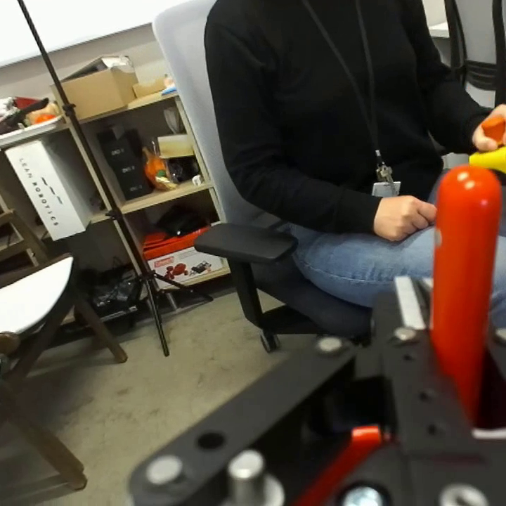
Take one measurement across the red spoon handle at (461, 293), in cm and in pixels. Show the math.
Physical size ~ 1.3 cm
Opposite edges: (432, 292), (491, 296)
Apparent size = sqrt((491 - 432)**2 + (296 - 292)**2) = 59 px
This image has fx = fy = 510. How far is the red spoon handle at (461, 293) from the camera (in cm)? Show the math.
Distance = focal length * physical size / apparent size = 510 * 1.3 / 59 = 11.2 cm
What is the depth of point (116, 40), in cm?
202.5
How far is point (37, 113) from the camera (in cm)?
176.1
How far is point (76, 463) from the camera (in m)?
1.45
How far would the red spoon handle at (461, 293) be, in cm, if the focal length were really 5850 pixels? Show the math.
Distance = focal length * physical size / apparent size = 5850 * 1.3 / 59 = 128.9 cm
